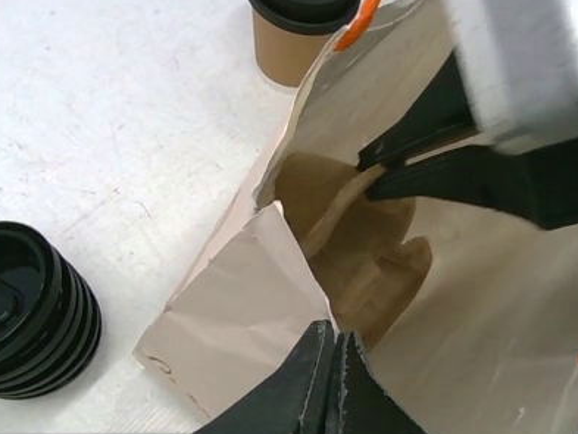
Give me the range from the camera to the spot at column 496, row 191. approx. 162 mm
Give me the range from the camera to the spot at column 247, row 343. approx. 183 mm
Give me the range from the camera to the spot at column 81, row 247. approx. 433 mm
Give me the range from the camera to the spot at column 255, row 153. approx. 489 mm
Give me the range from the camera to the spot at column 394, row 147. approx. 208 mm
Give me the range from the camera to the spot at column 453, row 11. approx. 88 mm
